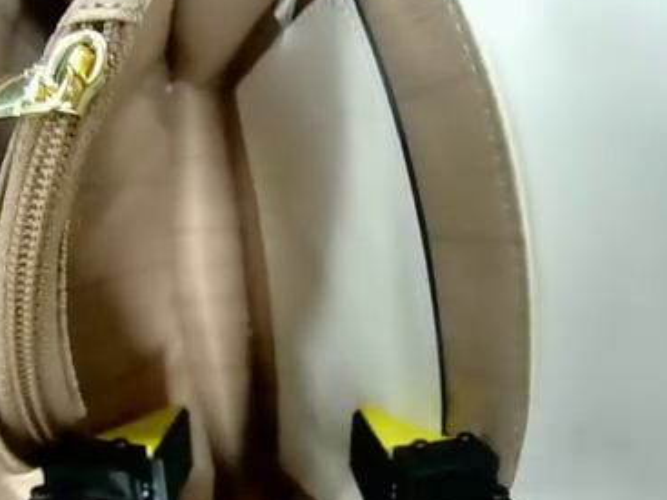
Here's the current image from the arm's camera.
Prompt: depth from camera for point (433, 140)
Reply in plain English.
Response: The distance from the camera to point (433, 140) is 86 millimeters.

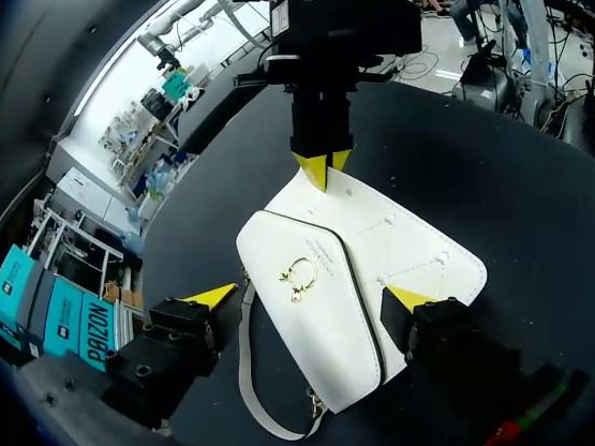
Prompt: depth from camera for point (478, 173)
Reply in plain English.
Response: The distance from the camera to point (478, 173) is 160 millimeters.

